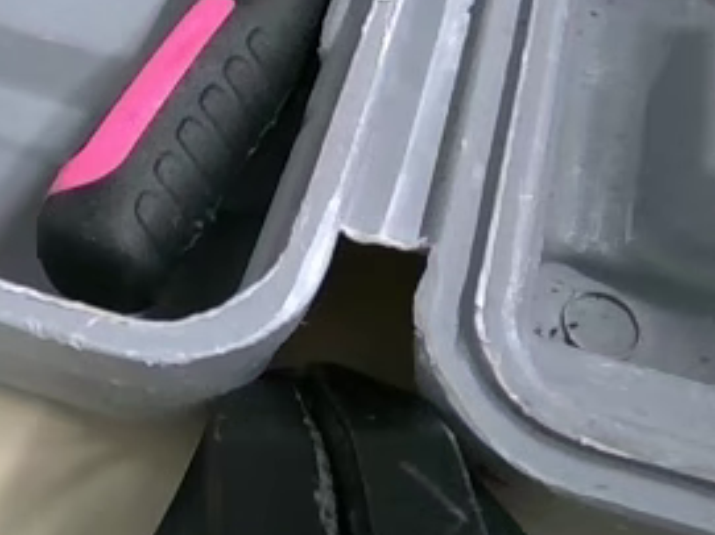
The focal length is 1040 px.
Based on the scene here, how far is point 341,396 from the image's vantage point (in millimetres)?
76

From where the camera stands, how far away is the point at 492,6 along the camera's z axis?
9.7cm

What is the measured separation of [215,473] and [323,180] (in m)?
0.026

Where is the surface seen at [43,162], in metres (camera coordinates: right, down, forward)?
(-0.032, -0.011, 0.104)

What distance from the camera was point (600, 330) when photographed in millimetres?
103

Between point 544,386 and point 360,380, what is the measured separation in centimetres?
1.3

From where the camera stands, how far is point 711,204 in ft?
0.341

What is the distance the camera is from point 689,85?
0.374ft

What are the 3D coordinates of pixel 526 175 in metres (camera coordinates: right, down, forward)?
(0.013, -0.007, 0.086)

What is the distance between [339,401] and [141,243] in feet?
0.073

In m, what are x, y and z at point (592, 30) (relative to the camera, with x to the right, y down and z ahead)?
(0.026, -0.027, 0.125)

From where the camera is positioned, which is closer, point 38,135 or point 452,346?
point 452,346

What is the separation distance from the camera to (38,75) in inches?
4.21

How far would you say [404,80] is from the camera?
0.295ft

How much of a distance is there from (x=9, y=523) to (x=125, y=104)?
0.040 m

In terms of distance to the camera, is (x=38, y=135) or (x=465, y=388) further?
(x=38, y=135)

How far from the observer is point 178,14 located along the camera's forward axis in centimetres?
10.9

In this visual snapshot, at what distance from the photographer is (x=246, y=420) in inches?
2.87
